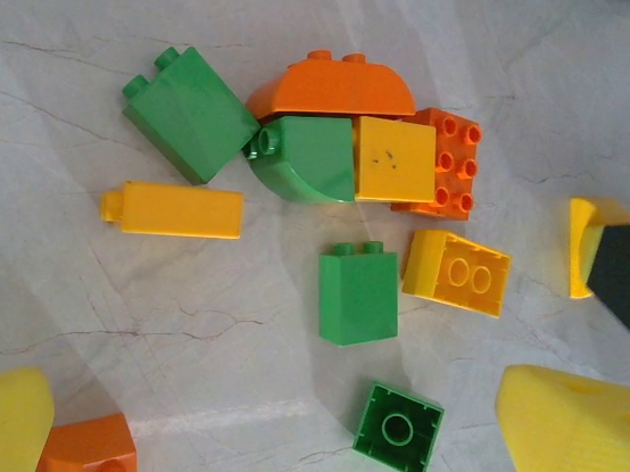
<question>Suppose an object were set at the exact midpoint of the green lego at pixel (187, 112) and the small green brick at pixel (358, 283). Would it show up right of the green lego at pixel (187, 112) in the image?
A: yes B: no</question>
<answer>A</answer>
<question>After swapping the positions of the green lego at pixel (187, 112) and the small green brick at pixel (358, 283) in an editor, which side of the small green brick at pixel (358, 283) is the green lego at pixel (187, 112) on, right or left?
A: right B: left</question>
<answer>A</answer>
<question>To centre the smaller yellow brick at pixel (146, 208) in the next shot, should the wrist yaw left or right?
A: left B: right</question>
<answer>A</answer>
